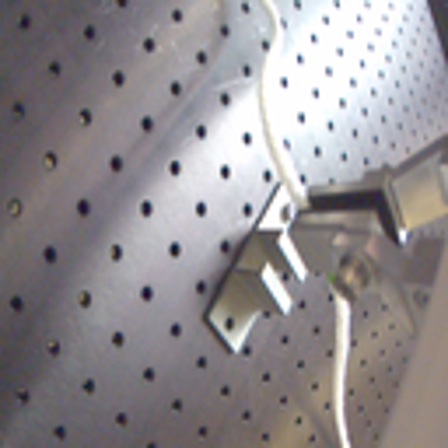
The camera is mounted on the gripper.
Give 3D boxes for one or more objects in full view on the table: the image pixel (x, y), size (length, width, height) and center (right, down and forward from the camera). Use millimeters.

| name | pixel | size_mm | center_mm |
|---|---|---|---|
| silver metal bracket | [253, 285] | [83, 31, 28] | [27, 21, 223] |

